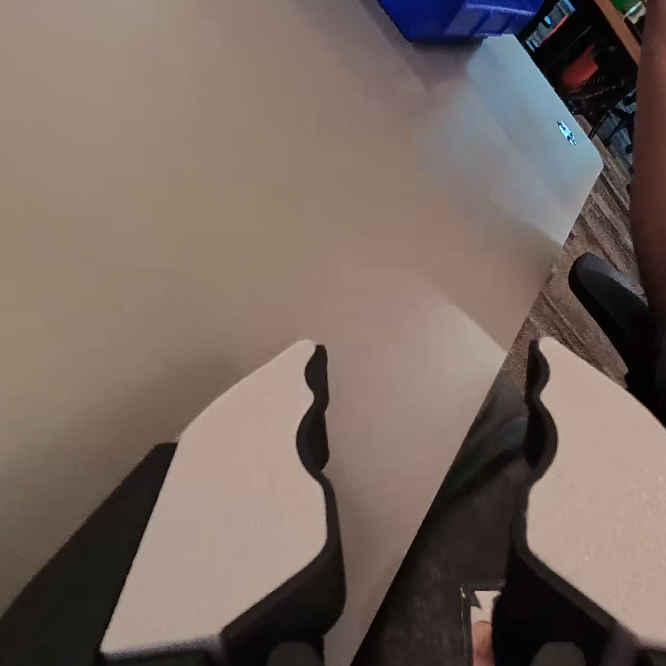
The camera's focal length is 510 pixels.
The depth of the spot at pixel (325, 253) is 9.2 inches.
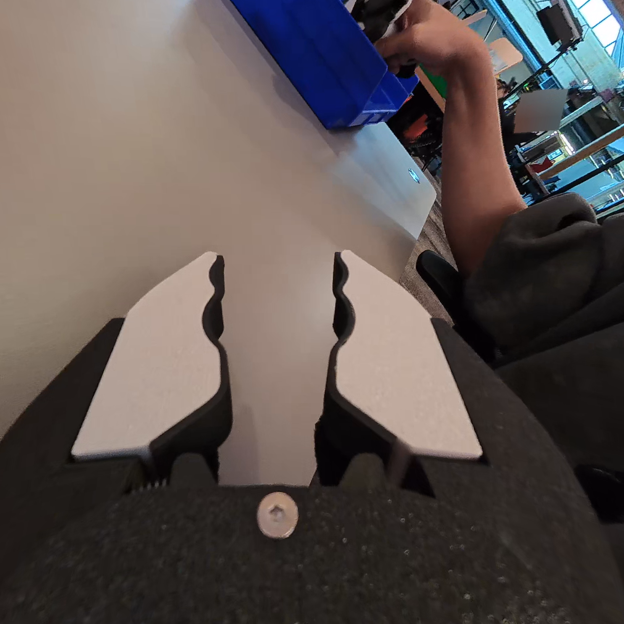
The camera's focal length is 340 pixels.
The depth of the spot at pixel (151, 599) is 1.7 inches.
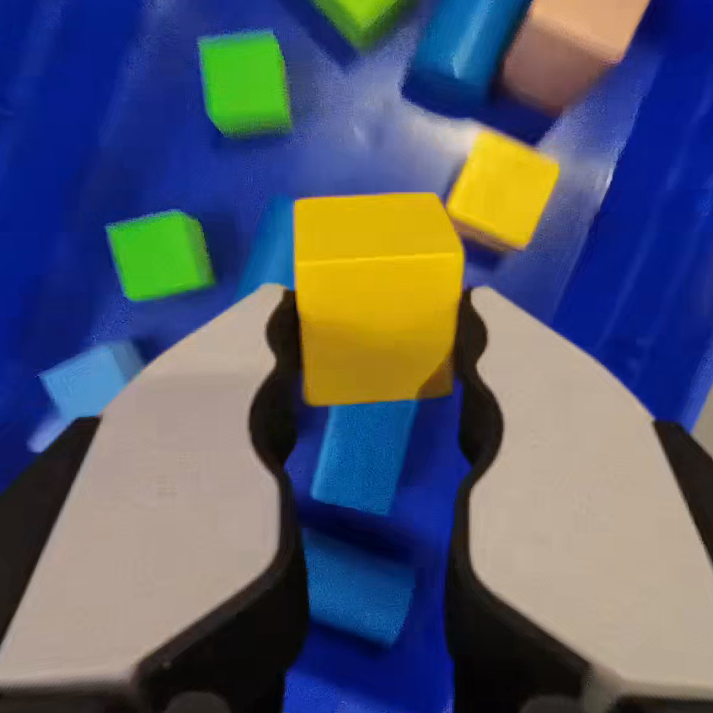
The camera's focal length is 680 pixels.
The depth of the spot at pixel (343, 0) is 8.7 inches.
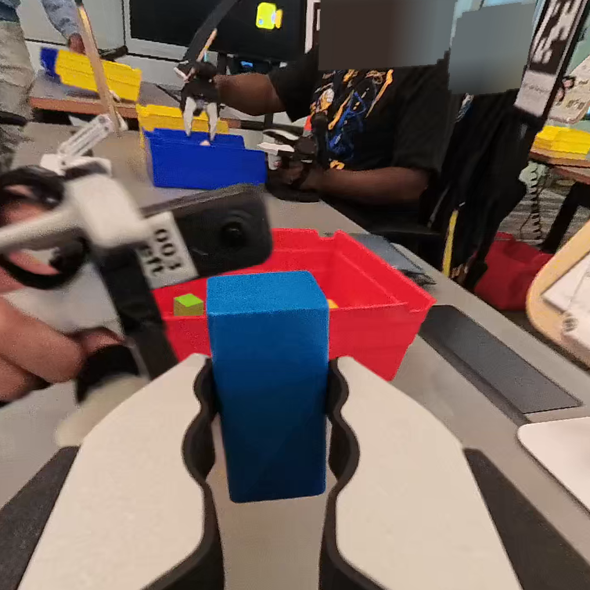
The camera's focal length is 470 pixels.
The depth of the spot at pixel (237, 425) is 4.7 inches.
